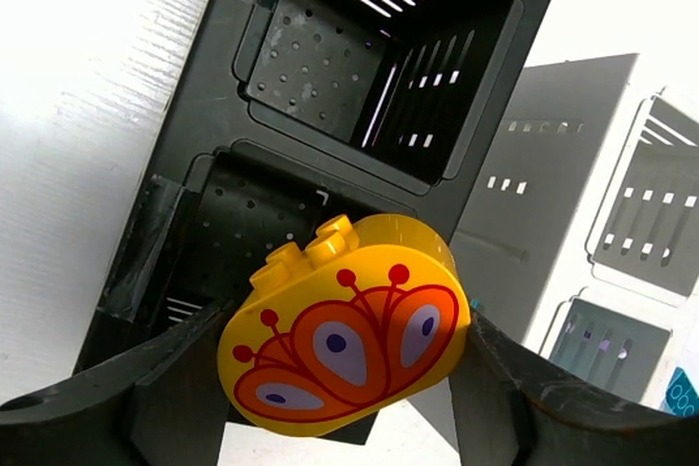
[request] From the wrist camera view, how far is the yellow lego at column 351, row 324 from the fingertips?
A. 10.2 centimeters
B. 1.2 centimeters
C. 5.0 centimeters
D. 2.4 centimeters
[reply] D
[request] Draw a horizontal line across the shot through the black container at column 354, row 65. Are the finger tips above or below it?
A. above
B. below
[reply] B
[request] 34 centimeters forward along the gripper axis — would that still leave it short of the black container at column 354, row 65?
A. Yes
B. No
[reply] B
